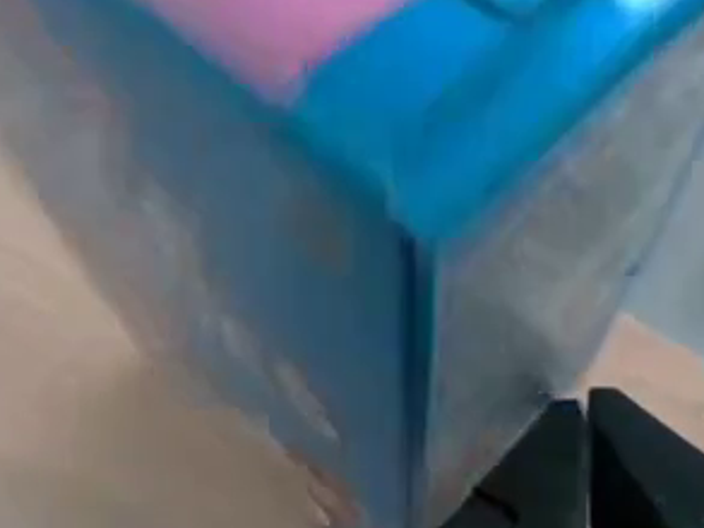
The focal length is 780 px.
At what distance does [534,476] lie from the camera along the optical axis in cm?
7.3

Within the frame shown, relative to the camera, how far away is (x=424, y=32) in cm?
5.6

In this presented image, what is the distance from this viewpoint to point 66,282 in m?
0.180

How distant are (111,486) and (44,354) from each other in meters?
0.033

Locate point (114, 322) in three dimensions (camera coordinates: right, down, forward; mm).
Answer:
(-48, 12, 174)

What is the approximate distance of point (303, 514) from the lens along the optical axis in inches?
5.84

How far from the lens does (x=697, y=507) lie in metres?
0.064

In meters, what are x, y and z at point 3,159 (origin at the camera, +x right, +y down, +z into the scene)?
(-0.078, -0.024, 0.199)

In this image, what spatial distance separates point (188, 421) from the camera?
0.161m

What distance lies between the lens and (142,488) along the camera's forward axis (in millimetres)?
154

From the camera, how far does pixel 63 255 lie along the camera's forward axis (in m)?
0.184

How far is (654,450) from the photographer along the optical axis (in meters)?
0.077

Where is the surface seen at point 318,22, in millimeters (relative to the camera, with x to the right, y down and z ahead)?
(-2, -17, 57)

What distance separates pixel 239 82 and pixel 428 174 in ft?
0.052
